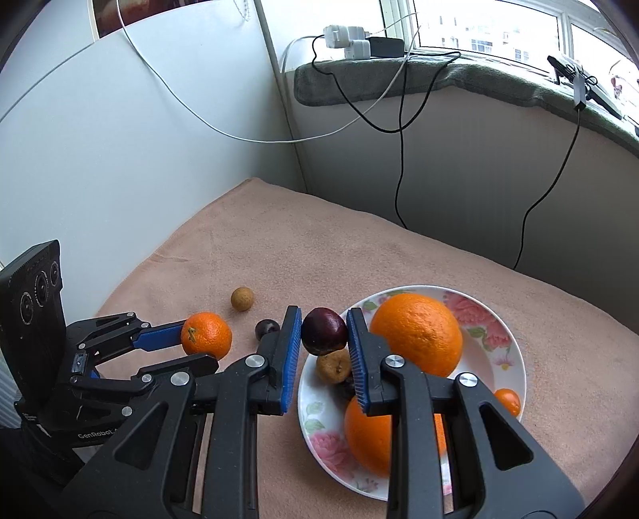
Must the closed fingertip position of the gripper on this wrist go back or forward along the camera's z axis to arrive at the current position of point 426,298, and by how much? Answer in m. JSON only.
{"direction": "forward", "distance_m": 0.022}

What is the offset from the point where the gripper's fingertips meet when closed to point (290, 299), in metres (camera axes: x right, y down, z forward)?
(-0.034, 0.015, 0.132)

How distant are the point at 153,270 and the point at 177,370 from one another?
296 mm

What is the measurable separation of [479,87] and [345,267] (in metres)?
0.299

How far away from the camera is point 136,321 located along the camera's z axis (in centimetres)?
15.3

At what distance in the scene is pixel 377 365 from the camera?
7.6 centimetres

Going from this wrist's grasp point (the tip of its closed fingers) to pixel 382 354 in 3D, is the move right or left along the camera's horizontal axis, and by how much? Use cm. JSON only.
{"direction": "right", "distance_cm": 2.1}

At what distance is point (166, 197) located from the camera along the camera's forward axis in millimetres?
351

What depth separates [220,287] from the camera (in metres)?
0.289

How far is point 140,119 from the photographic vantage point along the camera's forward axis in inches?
10.14

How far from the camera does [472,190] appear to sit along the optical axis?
1.049 feet

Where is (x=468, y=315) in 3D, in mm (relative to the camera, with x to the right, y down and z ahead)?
(127, 55, 178)

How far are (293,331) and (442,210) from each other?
0.376 metres

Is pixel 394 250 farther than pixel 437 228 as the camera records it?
No

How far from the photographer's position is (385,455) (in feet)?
0.316

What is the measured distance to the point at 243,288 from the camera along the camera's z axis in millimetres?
260

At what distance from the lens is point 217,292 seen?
0.933 ft

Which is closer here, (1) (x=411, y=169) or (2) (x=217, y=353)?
(2) (x=217, y=353)

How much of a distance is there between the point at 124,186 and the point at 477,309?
47.8 centimetres

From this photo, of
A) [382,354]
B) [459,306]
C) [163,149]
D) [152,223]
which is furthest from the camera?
[152,223]

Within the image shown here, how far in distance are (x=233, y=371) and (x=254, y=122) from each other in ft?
1.579

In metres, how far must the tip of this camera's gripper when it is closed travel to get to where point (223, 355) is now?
0.077

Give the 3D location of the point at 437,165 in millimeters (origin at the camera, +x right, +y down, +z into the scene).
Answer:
(182, -136, 336)

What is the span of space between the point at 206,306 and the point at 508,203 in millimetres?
446

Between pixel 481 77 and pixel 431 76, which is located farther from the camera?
pixel 431 76

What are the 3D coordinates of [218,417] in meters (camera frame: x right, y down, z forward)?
(-0.027, 0.044, 0.050)

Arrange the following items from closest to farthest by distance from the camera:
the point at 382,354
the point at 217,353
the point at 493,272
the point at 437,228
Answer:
1. the point at 382,354
2. the point at 217,353
3. the point at 493,272
4. the point at 437,228
